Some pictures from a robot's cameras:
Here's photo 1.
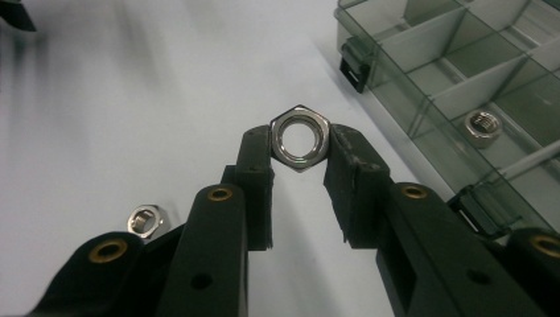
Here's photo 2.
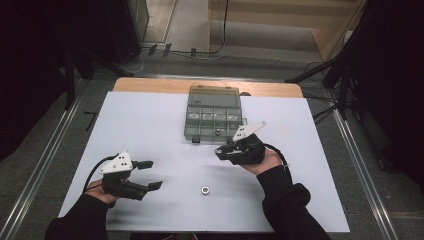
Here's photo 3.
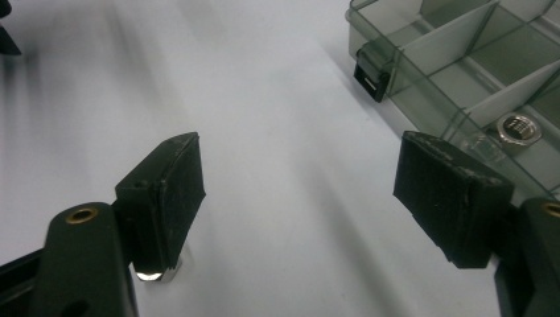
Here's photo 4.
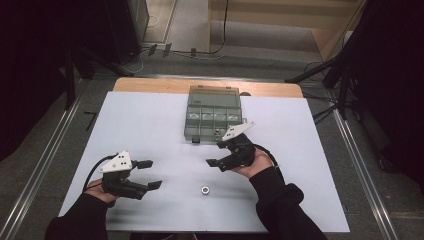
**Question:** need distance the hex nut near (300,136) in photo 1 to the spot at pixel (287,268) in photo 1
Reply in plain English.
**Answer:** Around 0.086 m, point to point.

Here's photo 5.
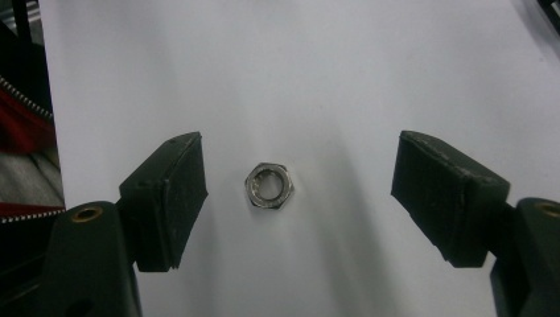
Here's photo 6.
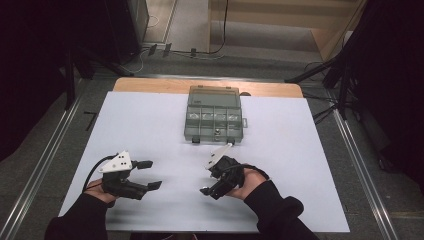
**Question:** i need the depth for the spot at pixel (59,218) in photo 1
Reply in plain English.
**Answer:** Roughly 0.192 m.

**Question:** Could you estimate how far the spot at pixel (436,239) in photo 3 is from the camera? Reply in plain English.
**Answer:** 0.081 m, roughly.

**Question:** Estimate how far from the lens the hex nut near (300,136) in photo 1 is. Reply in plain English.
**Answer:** Looks like 0.197 m.

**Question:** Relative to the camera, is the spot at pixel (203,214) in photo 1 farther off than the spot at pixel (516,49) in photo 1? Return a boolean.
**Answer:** False

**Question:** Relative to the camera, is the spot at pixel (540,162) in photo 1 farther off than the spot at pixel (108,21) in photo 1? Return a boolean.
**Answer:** False

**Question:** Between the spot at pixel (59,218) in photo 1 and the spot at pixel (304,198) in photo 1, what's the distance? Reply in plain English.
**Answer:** About 0.165 m apart.

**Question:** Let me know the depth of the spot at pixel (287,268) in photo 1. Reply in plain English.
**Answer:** 0.157 m or so.

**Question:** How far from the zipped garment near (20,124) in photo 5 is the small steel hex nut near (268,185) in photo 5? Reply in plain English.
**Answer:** They're about 0.176 m apart.

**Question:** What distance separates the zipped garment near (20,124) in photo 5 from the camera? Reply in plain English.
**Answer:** 0.188 m.

